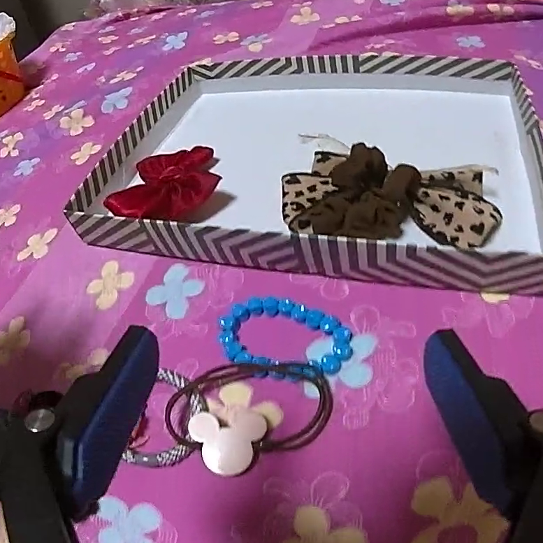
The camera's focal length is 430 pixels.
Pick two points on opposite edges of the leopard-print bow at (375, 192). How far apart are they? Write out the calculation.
Physical size ≈ 13.6 cm
Edge pixels: (282, 183), (492, 204)
Size in pixels = √((492 - 282)² + (204 - 183)²) = 211 px
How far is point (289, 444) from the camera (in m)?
0.178
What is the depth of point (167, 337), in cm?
23.5
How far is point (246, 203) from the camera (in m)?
0.304
